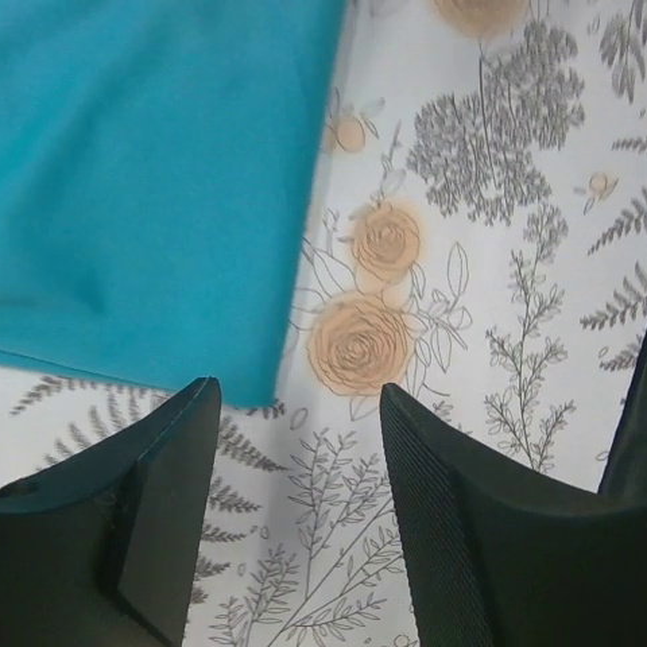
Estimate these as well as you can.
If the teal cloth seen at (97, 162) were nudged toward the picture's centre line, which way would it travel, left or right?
right

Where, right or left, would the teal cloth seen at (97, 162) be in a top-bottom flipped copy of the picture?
left

